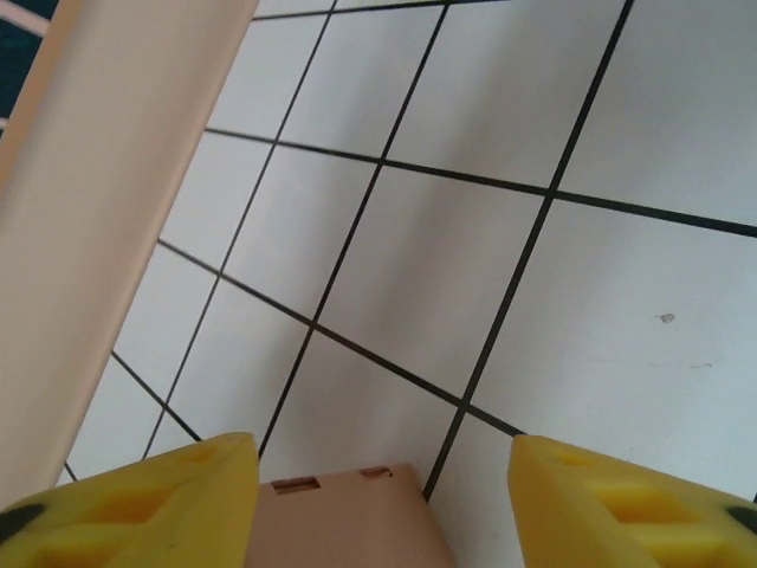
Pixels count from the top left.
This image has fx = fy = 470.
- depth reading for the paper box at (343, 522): 152 mm
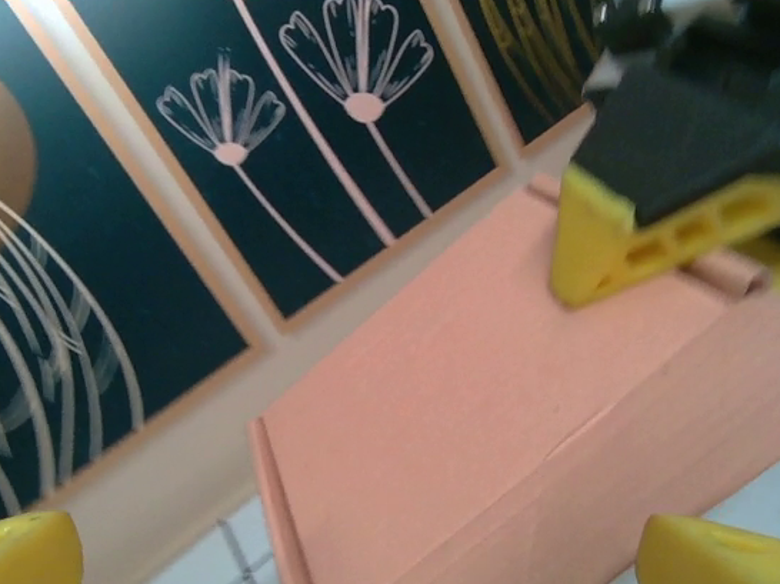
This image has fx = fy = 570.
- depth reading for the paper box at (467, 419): 171 mm
